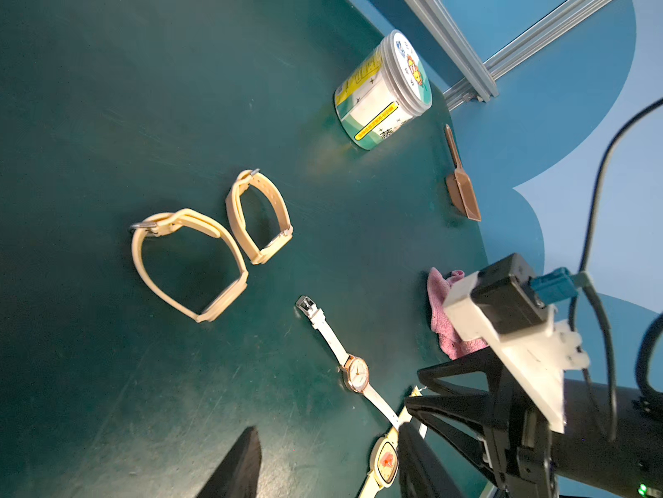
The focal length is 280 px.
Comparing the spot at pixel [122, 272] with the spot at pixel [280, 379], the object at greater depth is the spot at pixel [280, 379].
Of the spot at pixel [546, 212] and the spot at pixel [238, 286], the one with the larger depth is the spot at pixel [546, 212].
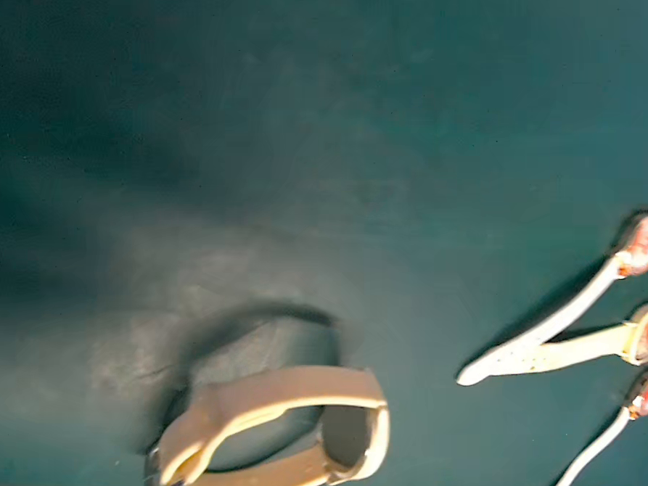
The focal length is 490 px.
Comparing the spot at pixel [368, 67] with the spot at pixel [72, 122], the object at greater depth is the spot at pixel [368, 67].
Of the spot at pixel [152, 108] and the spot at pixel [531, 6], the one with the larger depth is the spot at pixel [531, 6].
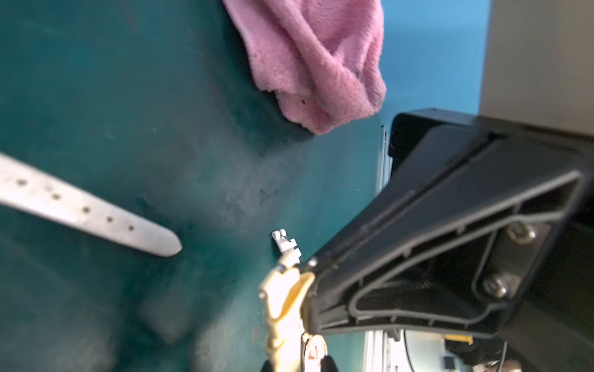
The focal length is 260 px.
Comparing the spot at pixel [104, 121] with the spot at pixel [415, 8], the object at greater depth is the spot at pixel [415, 8].
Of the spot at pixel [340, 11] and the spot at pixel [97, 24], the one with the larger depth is the spot at pixel [340, 11].
